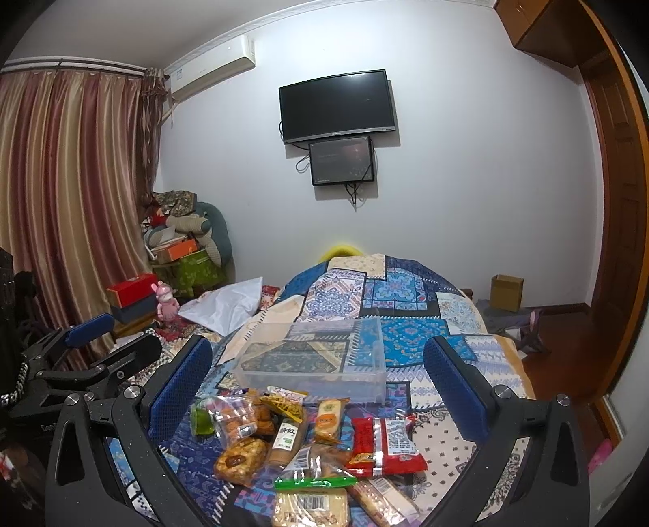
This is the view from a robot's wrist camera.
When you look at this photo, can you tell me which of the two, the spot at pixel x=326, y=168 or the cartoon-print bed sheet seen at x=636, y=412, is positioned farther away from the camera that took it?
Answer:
Not visible
Do you have the snacks in sight? Reply YES or NO.
Answer:
YES
Give a pixel on a cardboard box, and its distance along the optical axis in millimetres.
Answer:
x=507, y=292, 1119 mm
Work out how far the spot at pixel x=366, y=310 is from the camera's viewpoint. (Unit: millimetres)
Answer:
696 mm
Estimate the distance from the camera to the red packet. (Unit: millimetres)
Answer:
232 mm
